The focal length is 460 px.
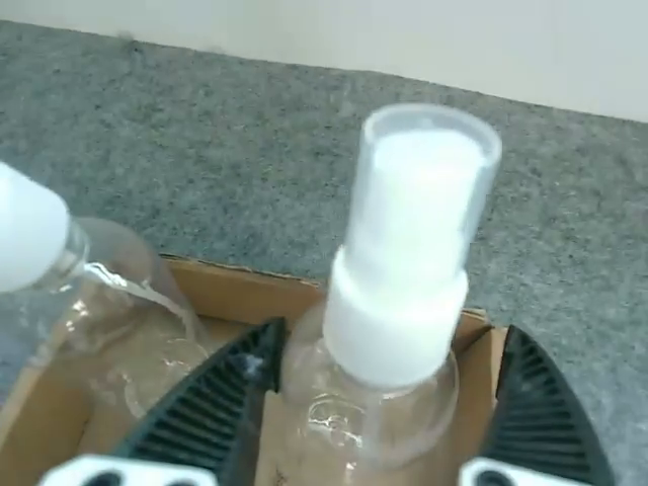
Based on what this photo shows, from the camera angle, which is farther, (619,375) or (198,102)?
(198,102)

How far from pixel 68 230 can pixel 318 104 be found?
0.670 ft

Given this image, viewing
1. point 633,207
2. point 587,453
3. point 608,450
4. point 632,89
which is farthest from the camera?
point 632,89

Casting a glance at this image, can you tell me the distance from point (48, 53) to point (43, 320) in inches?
10.66

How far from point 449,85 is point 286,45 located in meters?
0.105

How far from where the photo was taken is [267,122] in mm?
268

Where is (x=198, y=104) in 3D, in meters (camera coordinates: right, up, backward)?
(-0.082, 0.084, -0.276)

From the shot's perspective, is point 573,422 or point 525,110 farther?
point 525,110

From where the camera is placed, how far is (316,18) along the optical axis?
26.9 centimetres

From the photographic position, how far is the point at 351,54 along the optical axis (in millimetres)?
283

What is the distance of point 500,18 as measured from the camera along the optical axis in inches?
9.63

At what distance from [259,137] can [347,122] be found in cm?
5.2

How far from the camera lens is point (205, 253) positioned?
0.220 meters

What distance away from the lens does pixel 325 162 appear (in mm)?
252

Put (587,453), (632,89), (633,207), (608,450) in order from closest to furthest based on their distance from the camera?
(587,453), (608,450), (633,207), (632,89)

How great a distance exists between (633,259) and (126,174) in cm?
26.1

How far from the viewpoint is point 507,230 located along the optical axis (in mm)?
229

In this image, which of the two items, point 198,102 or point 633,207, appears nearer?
point 633,207

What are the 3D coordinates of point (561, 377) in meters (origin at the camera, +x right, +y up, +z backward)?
(0.048, -0.029, -0.098)

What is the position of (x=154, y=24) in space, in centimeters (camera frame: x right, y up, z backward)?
(-11.8, 14.2, -29.8)

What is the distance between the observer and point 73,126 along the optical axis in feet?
0.870

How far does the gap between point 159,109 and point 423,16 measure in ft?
0.530

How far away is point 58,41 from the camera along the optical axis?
0.308 metres
